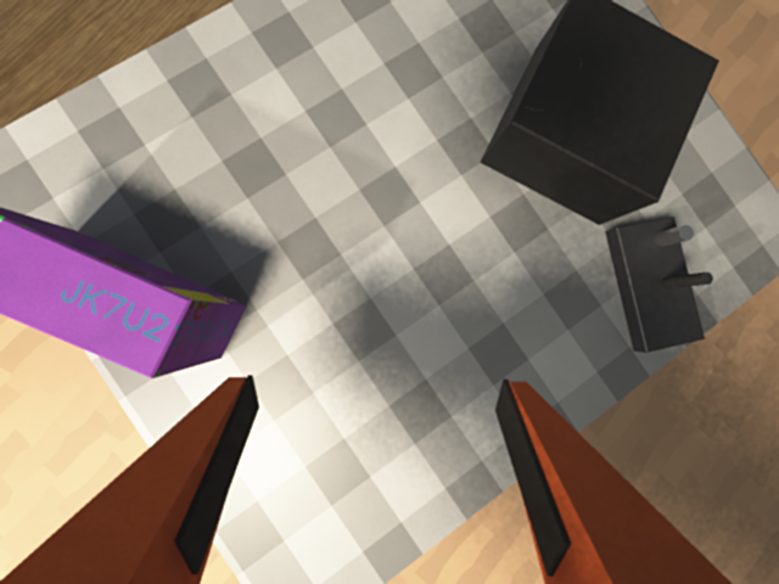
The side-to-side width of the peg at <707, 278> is 0.6 centimeters.
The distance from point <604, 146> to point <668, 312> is 9.1 centimeters.
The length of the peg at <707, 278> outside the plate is 2.2 centimeters.
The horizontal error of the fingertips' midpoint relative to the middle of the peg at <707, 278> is 15.2 centimeters.
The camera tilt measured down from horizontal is 84 deg.
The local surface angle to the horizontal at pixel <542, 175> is 90 deg.
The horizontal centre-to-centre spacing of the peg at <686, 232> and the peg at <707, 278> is 2.2 centimeters.
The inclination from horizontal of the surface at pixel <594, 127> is 0 deg.
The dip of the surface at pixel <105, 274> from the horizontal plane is 0 deg.
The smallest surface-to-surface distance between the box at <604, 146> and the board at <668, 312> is 0.5 centimeters.
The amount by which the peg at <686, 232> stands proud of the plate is 1.4 centimeters.
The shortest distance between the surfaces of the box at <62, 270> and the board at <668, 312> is 18.5 centimeters.
